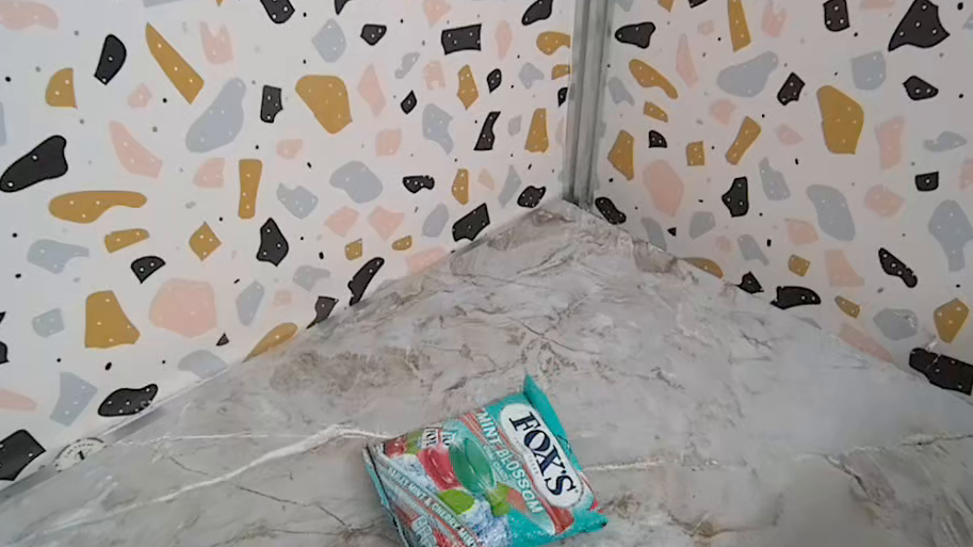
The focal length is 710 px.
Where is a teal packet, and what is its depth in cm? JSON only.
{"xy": [485, 489], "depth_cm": 49.5}
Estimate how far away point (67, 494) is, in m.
0.541
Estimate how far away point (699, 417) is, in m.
0.595
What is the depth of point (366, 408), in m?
0.605
